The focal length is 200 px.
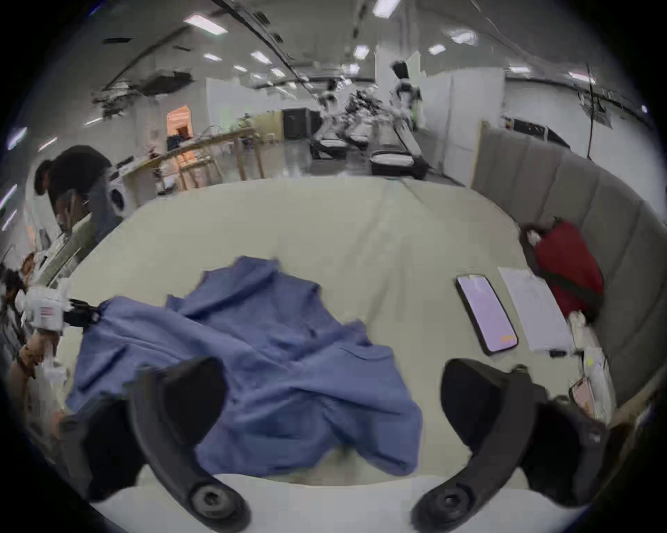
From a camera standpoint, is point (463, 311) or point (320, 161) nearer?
point (463, 311)

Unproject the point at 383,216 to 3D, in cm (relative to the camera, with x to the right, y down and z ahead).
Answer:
(13.6, -14.1, 52.2)

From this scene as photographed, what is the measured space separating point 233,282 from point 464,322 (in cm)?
38.0

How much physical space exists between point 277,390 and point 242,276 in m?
0.200

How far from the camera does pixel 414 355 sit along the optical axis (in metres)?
0.228

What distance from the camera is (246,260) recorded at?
336 millimetres

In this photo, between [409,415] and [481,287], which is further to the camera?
[481,287]

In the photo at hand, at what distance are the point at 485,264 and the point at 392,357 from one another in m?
0.320

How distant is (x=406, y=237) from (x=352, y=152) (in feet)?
13.962

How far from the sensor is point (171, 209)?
68.4 cm

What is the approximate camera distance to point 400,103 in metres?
1.535

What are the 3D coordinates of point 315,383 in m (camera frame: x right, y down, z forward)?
(-0.019, 0.122, 0.182)

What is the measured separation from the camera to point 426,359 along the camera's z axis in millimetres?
223

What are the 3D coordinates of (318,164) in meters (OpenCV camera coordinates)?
(-0.263, -1.720, 3.022)

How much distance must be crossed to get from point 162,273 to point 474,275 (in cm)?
68.7

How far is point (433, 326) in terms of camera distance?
0.851 feet

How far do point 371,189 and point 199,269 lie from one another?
62.4cm

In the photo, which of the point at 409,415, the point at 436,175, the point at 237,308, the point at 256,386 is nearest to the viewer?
the point at 409,415

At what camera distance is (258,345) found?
0.224 m

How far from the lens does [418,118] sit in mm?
2365

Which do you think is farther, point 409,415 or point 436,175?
point 436,175

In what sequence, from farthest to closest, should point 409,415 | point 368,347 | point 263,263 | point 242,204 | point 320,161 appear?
point 320,161, point 242,204, point 263,263, point 368,347, point 409,415

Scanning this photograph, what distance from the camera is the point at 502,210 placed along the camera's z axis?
1.873 feet
